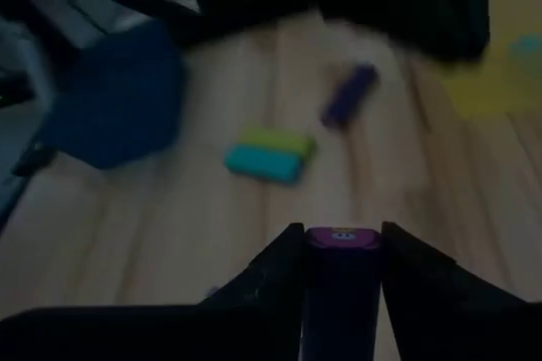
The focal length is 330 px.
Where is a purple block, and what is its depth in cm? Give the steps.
Position in the image: (353, 89)
Edge pixels: (338, 88), (360, 103)
Span in pixels = sqrt((360 - 338)^2 + (103 - 88)^2) = 27 px
True span ≈ 2.6 cm
Depth = focal length * true span / span in pixels = 330 * 2.6 / 27 = 31.8 cm
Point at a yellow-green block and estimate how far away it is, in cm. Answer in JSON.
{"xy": [273, 139], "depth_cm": 30.2}
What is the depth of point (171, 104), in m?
0.367
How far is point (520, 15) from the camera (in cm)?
30.8
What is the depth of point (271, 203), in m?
0.281
